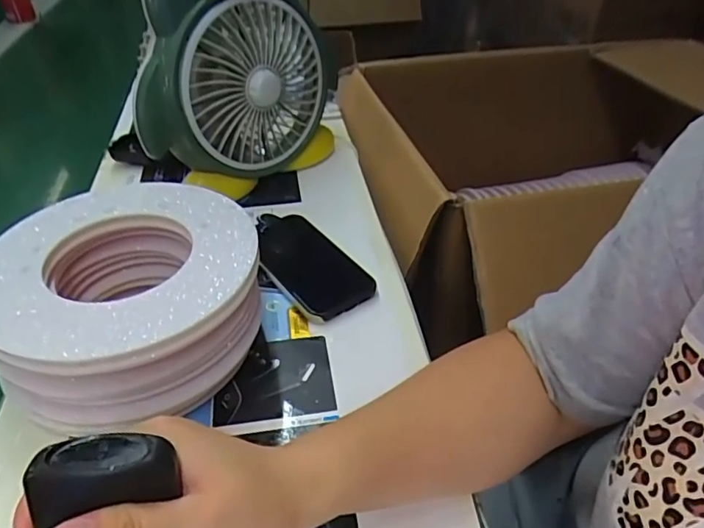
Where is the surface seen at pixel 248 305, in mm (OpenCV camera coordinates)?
(-83, 33, 422)

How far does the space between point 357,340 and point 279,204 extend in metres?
0.226

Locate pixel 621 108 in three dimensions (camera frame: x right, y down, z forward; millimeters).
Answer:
(629, -363, 1242)

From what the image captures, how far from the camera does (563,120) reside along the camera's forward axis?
117.7 cm

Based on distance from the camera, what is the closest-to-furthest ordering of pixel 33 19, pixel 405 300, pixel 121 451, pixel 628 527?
pixel 121 451 < pixel 628 527 < pixel 405 300 < pixel 33 19

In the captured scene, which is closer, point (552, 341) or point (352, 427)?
point (352, 427)

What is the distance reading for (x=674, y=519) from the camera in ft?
0.894

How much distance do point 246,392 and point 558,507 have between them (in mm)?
302

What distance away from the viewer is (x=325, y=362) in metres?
0.445

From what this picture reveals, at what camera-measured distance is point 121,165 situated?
72.1 centimetres

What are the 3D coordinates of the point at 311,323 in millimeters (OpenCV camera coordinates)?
(-37, 54, 479)

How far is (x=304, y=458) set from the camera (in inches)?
10.68

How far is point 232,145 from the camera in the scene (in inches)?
28.92

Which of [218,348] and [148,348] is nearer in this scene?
[148,348]

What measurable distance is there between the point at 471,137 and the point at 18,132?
1.181 meters

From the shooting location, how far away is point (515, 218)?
52.5cm

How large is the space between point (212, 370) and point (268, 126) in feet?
1.240

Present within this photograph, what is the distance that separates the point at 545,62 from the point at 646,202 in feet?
2.465

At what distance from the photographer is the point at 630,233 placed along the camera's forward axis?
31.0cm

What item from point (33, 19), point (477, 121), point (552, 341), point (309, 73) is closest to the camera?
point (552, 341)

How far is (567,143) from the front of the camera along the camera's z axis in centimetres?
125.6

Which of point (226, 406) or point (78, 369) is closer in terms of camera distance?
point (78, 369)

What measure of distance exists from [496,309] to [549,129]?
78.4 cm
